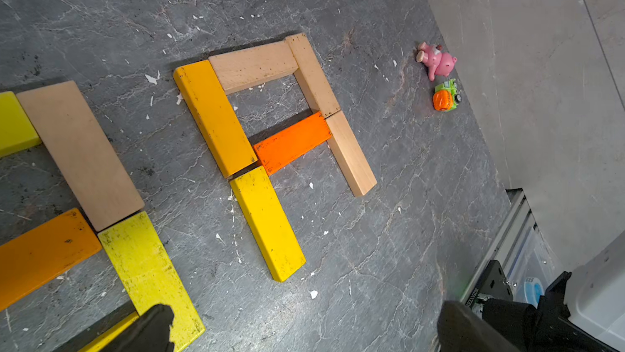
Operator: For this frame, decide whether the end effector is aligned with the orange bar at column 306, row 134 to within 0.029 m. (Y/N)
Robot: Y
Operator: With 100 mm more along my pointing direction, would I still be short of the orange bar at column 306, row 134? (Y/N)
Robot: Y
